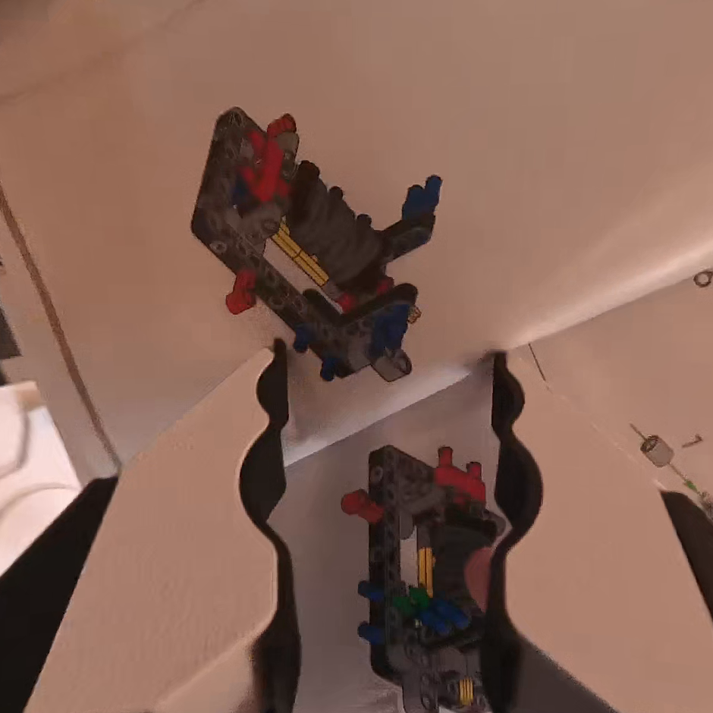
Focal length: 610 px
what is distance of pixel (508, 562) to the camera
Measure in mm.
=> That's 77mm.
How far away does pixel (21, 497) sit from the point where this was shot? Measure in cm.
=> Roughly 29.5cm from the viewpoint.
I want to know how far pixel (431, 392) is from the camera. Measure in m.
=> It's roughly 0.146m from the lens.
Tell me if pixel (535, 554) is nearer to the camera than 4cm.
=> No
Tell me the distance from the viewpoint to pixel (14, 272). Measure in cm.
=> Roughly 16.1cm from the viewpoint.
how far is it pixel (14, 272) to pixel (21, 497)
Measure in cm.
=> approx 17.6cm
